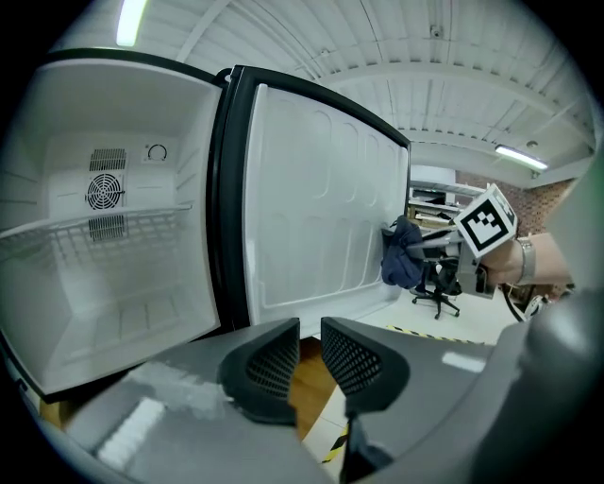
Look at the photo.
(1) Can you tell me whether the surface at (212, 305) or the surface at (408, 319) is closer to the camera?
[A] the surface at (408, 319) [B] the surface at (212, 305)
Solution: [B] the surface at (212, 305)
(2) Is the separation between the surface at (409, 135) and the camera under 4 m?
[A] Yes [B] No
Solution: [A] Yes
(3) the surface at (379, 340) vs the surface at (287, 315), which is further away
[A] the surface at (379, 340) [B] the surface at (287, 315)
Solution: [B] the surface at (287, 315)
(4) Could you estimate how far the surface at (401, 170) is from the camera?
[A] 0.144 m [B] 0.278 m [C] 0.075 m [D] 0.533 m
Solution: [B] 0.278 m
